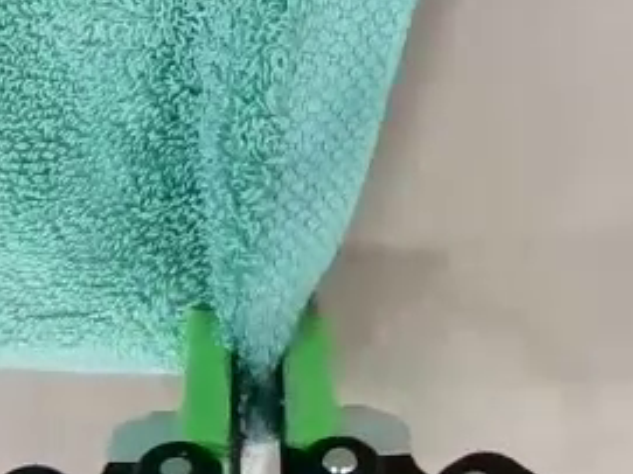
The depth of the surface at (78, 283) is 15.2 cm.
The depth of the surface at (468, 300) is 15.7 cm.
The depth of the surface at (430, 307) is 15.8 cm.
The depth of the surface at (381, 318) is 15.9 cm.
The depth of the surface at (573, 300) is 15.8 cm.
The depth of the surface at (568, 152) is 14.4 cm.
